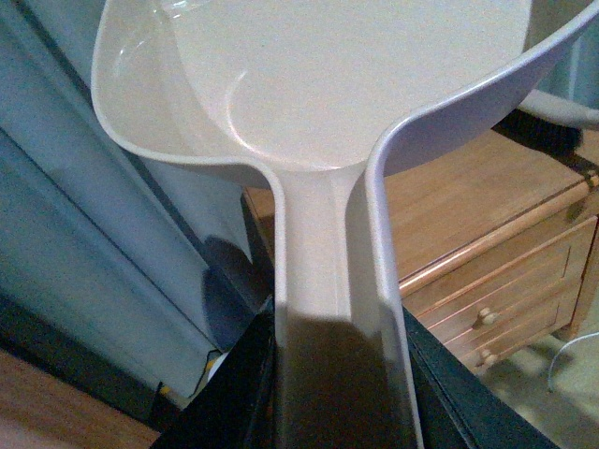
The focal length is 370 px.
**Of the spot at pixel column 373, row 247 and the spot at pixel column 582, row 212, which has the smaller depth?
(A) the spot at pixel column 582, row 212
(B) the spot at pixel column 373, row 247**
B

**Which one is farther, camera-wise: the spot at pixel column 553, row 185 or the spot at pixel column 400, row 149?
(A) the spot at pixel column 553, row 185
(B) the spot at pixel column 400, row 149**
A

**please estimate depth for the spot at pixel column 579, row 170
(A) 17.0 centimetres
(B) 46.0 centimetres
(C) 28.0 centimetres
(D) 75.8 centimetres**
B

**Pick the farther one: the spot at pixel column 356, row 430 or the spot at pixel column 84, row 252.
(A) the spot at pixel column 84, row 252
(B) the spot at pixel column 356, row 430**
A

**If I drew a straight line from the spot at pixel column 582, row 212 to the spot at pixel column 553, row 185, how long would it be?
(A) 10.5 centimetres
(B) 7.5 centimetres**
B

